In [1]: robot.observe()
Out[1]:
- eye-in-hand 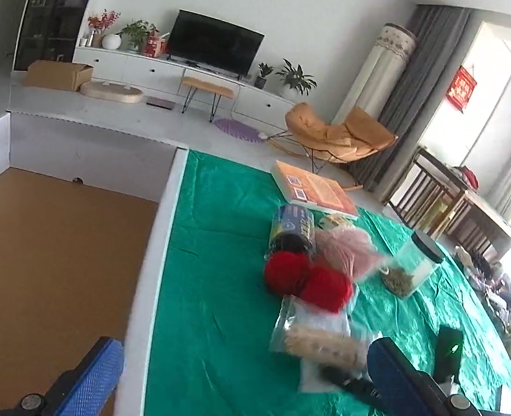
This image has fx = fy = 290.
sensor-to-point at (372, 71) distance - 100.8 inches
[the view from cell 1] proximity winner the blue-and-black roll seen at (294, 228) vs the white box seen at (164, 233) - the white box
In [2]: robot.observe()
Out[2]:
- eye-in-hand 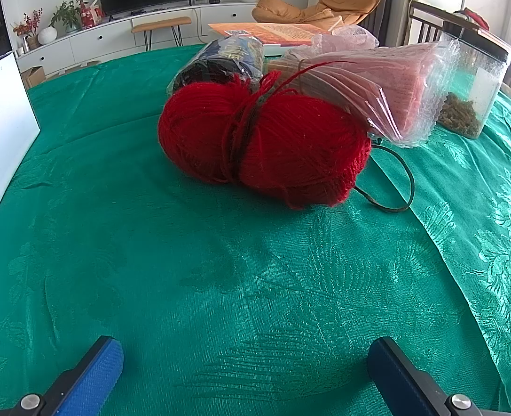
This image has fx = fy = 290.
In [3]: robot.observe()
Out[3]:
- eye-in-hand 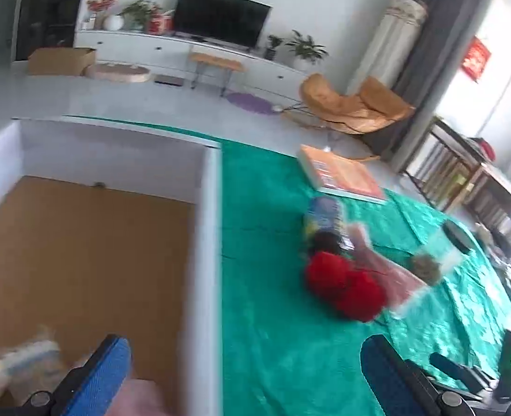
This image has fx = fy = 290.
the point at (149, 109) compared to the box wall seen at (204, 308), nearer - the box wall seen at (204, 308)
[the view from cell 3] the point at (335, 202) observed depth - 18.7 inches
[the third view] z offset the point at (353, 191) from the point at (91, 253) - 12.3 inches
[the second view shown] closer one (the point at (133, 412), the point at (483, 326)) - the point at (133, 412)
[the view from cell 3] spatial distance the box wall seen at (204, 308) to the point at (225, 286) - 5.6 inches
